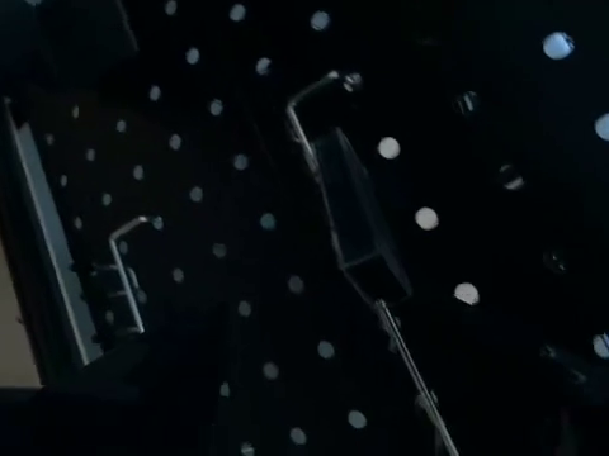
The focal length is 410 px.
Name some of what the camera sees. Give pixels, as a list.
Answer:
- slim dark bar (353,222)

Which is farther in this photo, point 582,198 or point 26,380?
point 26,380

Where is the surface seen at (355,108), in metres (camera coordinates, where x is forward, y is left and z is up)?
(0.174, -0.021, 0.050)

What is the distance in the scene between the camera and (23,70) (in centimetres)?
19.2

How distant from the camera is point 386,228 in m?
0.165

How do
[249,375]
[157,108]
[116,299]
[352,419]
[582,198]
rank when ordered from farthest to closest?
[116,299] > [157,108] > [249,375] > [352,419] > [582,198]

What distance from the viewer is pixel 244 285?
0.202 m

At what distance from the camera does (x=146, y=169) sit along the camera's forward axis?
228mm

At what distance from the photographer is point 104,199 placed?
0.245 m

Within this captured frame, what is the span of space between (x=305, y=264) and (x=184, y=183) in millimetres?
81

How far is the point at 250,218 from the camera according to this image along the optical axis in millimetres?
199

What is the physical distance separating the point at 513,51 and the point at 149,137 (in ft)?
0.588

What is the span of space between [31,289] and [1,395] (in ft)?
0.893

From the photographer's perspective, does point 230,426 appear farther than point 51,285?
No

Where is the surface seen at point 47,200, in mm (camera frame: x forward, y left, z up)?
(270, 176, 19)

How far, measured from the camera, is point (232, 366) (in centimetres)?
20.6

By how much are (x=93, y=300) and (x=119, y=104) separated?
0.403ft

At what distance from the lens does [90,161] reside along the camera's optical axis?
0.817 ft
